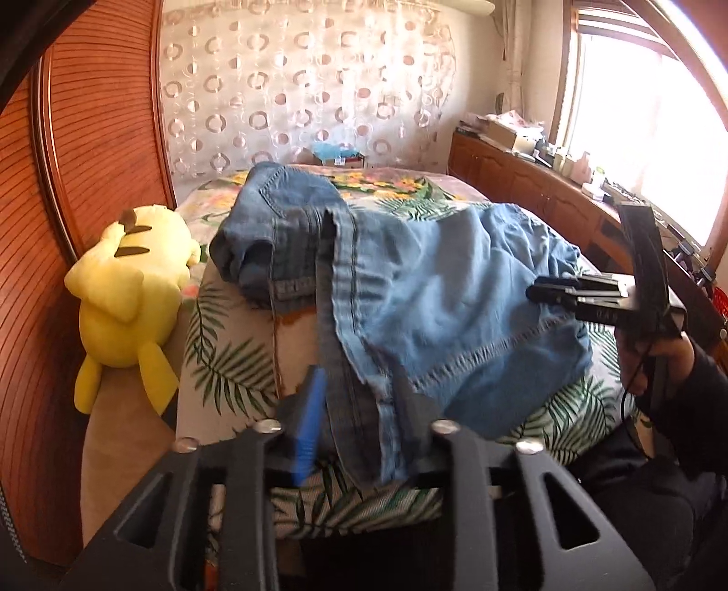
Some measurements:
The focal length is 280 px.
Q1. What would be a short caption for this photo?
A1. Gripper facing denim on a bed

Q2. I'm trying to tell which is farther from the camera, pixel [457, 319] or pixel [573, 218].
A2. Pixel [573, 218].

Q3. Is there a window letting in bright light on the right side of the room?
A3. Yes, bright light is coming through a window on the right.

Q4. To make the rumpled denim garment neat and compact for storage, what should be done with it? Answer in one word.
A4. Fold

Q5. What's the depth to the yellow plush toy seen at [132, 296]?
A5. 33.6 centimeters.

Q6. So how far away from us is pixel [477, 110] in this picture?
A6. 167.3 centimeters.

